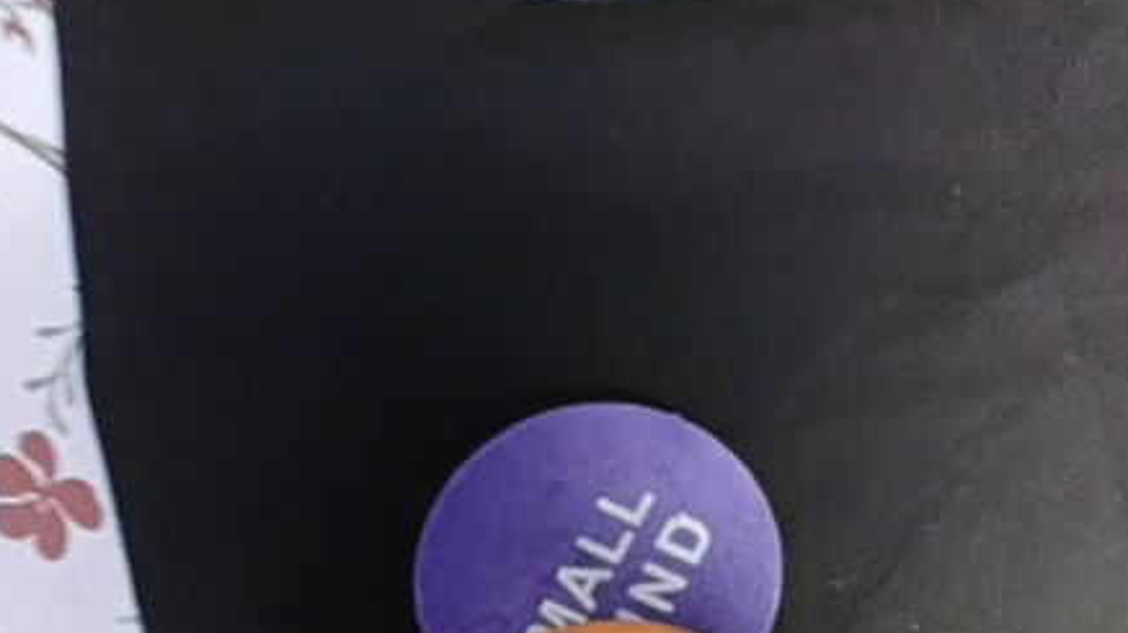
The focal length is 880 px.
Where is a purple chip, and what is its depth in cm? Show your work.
Pixel: (597, 510)
Opposite edges: (418, 550), (776, 524)
Size in pixels = √((776 - 418)² + (550 - 524)²) = 359 px
Real size ≈ 4.5 cm
Depth = focal length · real size / size in pixels = 880 · 4.5 / 359 = 11.0 cm
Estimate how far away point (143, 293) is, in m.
0.107
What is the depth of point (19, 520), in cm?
10.9
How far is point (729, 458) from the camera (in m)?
0.107
